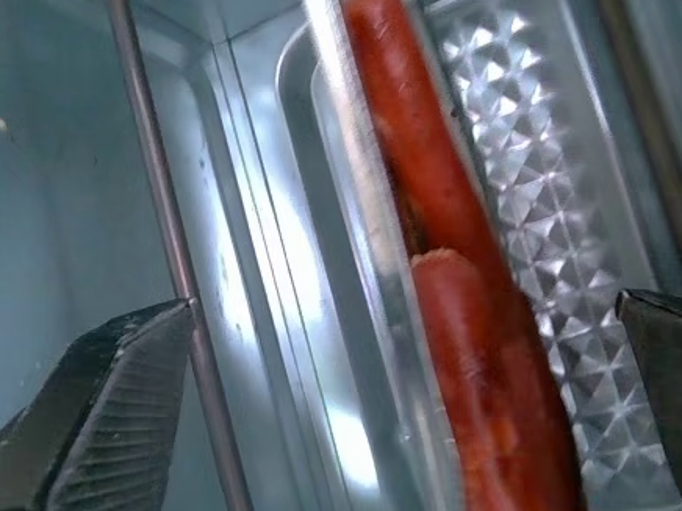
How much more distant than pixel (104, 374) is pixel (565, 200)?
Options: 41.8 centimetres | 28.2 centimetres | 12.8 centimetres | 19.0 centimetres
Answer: 19.0 centimetres
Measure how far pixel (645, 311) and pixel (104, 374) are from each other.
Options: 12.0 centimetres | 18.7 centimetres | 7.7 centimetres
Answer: 7.7 centimetres
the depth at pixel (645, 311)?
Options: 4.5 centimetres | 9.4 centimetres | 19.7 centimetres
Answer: 9.4 centimetres
